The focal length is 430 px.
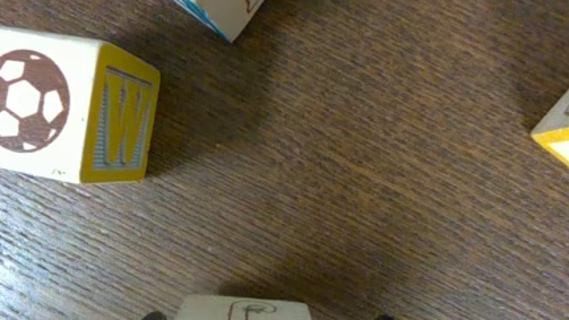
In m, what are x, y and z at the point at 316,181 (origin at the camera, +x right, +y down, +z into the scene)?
(0.008, 0.005, 0.110)

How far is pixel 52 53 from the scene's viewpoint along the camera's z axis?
3.40 inches

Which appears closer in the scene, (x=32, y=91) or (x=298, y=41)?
(x=32, y=91)

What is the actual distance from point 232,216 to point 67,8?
2.97 inches

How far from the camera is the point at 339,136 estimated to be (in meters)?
0.109

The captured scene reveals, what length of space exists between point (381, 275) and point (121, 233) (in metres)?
0.071

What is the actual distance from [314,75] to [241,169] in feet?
0.100

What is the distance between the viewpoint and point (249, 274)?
11.2cm

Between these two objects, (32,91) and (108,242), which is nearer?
(32,91)

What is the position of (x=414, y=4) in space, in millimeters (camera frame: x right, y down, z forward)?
(32, -38, 108)

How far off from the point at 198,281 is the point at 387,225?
5.2cm

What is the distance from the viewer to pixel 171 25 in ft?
0.380

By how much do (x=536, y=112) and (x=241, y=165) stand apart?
2.86 inches

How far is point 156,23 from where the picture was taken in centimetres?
11.7

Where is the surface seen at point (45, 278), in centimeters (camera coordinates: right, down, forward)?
(-6.9, 3.4, 11.9)

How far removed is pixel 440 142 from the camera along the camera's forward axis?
0.348 ft

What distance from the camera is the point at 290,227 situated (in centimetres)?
11.1

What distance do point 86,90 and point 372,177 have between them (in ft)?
0.225

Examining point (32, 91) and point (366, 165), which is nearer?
point (32, 91)

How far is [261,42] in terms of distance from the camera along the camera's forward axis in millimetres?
113

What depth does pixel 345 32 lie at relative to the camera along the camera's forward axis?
0.360 ft
